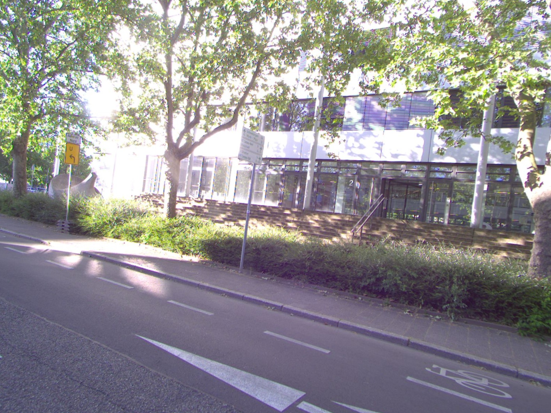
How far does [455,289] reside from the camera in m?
6.98

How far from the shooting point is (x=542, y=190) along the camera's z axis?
291 inches

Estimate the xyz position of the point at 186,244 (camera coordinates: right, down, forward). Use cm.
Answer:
(-264, 108, 1072)

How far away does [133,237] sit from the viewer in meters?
11.9

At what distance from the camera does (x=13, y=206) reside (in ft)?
51.6

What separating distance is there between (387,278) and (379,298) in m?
0.50

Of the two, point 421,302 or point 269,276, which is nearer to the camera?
point 421,302

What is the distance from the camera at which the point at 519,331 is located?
664 cm

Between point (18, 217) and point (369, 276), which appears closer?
point (369, 276)

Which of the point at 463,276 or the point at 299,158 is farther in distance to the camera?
the point at 299,158

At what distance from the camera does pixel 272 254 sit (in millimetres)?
9649

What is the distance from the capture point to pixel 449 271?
7405mm

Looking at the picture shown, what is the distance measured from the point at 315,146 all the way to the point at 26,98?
1396 cm

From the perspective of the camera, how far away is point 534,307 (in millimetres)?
6662

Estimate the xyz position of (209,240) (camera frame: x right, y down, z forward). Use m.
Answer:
(-1.90, 0.95, 10.38)

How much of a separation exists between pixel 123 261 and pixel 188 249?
2.01 m

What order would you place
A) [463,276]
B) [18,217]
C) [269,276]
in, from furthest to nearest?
[18,217]
[269,276]
[463,276]

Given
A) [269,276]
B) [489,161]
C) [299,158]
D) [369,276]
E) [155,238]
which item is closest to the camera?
[369,276]

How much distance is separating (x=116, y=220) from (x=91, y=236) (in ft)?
3.89

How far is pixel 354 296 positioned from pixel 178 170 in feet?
24.2

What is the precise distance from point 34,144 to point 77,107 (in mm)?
2870

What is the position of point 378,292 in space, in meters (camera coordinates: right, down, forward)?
(2.24, 1.82, 8.08)

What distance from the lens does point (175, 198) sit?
1201cm
